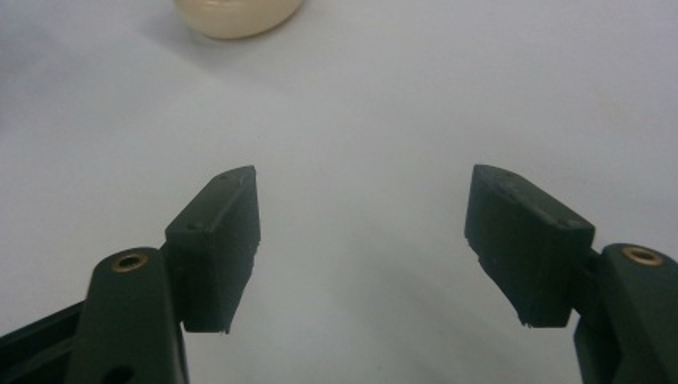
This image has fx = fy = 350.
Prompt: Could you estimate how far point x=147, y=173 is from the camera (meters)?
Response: about 0.20m

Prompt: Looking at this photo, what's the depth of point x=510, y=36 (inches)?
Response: about 9in

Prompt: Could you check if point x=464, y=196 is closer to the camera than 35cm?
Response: yes

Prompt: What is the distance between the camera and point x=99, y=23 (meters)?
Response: about 0.30m

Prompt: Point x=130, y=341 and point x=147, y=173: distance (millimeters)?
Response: about 174mm

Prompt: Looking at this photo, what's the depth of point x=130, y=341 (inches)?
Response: about 2in

